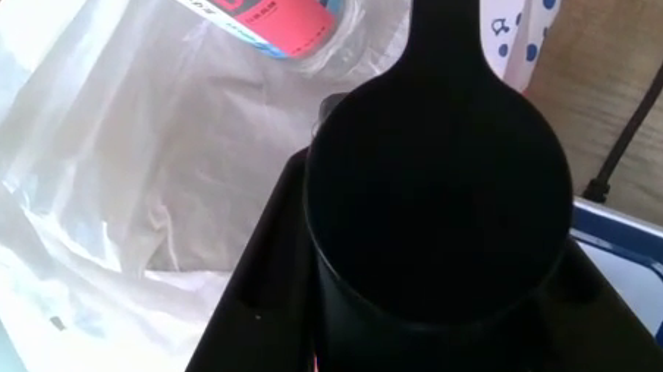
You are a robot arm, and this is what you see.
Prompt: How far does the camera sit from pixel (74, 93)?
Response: about 287 millimetres

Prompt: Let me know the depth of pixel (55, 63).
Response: about 273 millimetres

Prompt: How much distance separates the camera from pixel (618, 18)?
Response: about 223 millimetres

